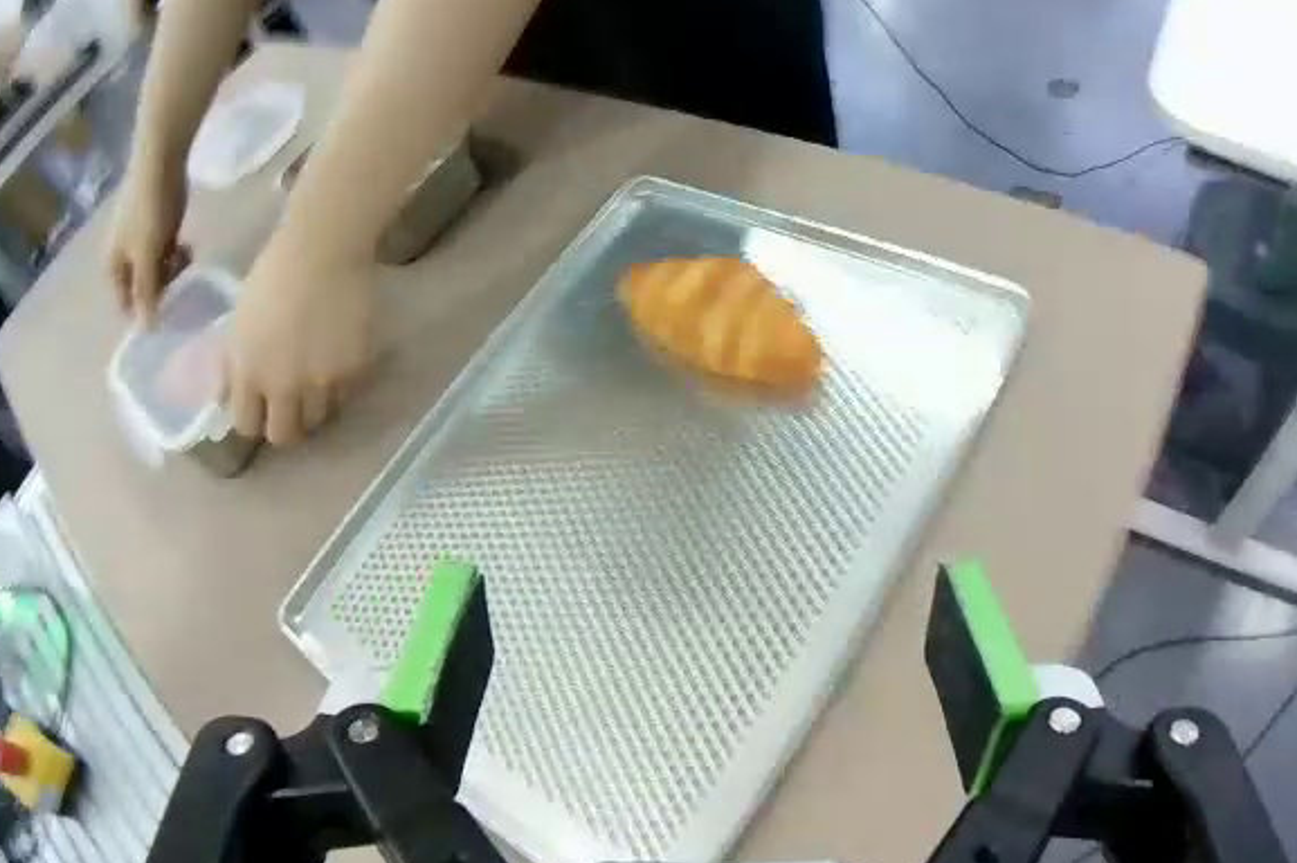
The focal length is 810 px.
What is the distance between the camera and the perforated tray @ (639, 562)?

42.8 cm

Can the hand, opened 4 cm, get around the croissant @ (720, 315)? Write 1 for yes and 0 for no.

0

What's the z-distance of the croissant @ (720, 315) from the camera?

45.6 cm

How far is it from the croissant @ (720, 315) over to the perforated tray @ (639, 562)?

14.4 cm

